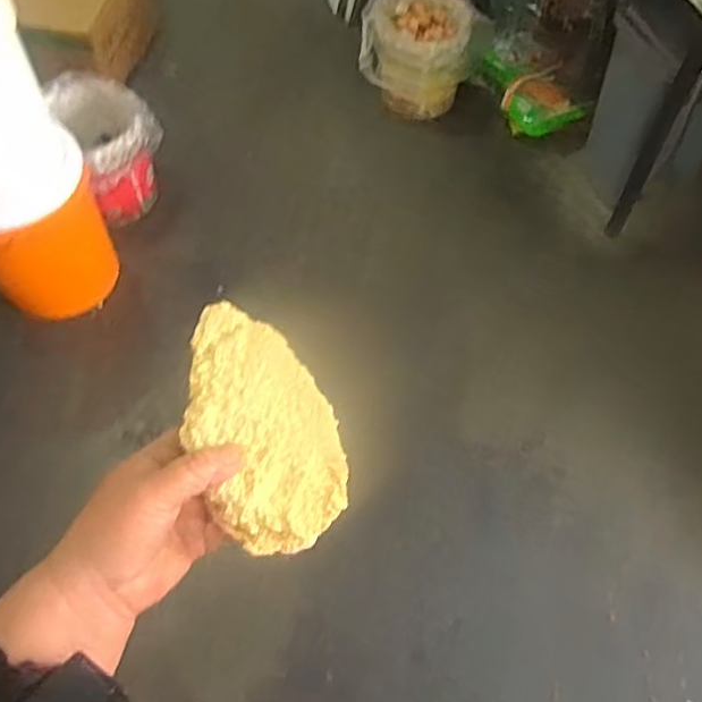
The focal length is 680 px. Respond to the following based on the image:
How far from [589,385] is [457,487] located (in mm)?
482

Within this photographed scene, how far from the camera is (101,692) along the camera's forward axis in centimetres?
32.7

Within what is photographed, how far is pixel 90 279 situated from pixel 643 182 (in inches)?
54.13

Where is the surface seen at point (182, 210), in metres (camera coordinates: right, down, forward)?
(-0.441, -0.383, 1.910)

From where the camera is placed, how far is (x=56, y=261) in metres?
1.57

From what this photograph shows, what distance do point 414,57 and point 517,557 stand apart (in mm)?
1398

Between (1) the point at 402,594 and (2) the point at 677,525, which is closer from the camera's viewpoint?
(1) the point at 402,594

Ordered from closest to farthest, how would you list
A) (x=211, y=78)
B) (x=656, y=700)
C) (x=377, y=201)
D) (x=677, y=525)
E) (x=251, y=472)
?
(x=251, y=472), (x=656, y=700), (x=677, y=525), (x=377, y=201), (x=211, y=78)

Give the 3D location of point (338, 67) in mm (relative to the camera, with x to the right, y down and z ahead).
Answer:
(-21, -947, 2297)

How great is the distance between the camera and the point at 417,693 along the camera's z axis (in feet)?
4.11

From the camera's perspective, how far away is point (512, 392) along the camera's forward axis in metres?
1.58

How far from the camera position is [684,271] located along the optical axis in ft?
5.79

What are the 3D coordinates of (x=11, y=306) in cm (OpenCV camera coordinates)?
(-76.9, -10.2, 166.5)

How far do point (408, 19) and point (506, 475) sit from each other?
132.2 centimetres

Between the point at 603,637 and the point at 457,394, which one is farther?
the point at 457,394

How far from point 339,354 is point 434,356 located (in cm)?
23.2

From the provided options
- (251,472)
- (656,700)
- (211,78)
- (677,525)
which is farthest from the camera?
(211,78)

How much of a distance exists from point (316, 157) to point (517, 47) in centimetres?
71.1

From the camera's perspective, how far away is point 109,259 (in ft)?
5.70

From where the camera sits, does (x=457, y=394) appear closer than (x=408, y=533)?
No

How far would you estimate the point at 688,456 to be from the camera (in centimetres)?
154.8

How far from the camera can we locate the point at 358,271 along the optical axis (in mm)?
1775

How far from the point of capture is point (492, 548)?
135.3 cm
